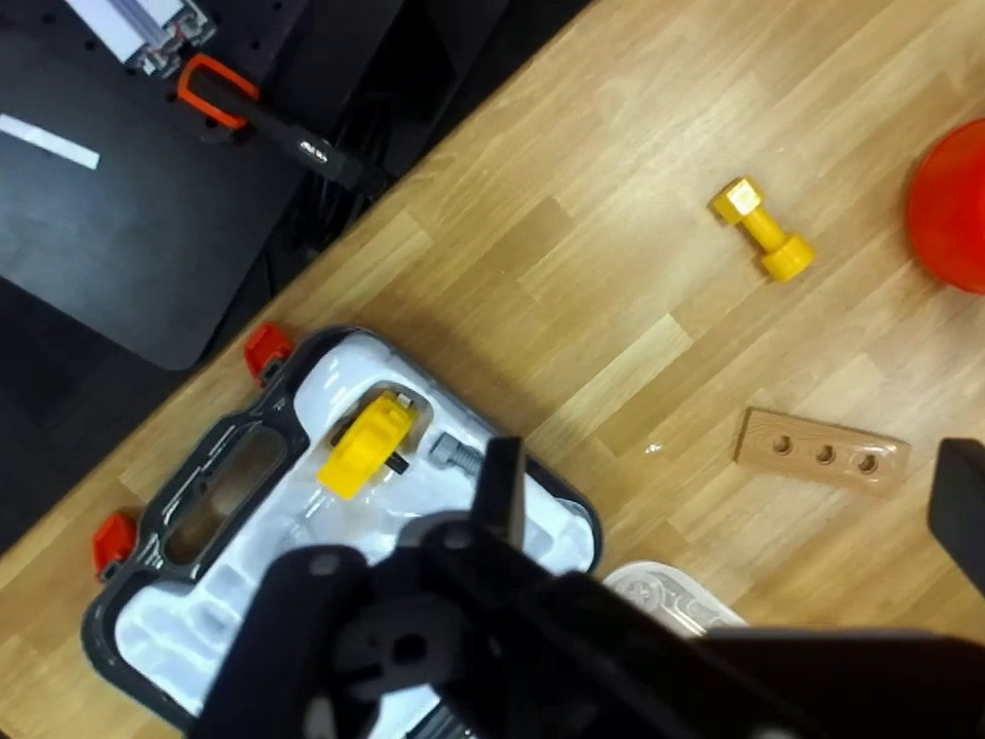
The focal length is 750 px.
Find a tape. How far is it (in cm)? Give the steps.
Location: (365, 443)
Endpoints: (331, 491), (410, 405)
Size in the image = √((410 - 331)² + (491 - 405)²) = 117 px
Real size ≈ 6.7 cm
Distance = focal length × real size / size in the image = 750 × 6.7 / 117 = 42.9 cm
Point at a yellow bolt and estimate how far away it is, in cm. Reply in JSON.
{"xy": [765, 231], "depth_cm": 46.6}
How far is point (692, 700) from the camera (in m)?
0.075
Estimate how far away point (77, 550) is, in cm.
48.8
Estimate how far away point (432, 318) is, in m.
0.479
